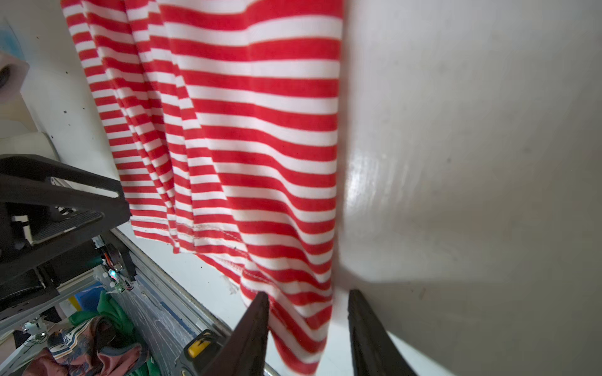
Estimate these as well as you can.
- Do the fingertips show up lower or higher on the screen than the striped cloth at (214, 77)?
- The fingertips are lower in the 2D image.
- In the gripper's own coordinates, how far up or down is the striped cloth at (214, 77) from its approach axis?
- It's 85 mm up in the gripper's frame.
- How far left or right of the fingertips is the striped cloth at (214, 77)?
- That's 34 mm to the left.
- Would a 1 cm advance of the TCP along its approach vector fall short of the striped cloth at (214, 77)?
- yes
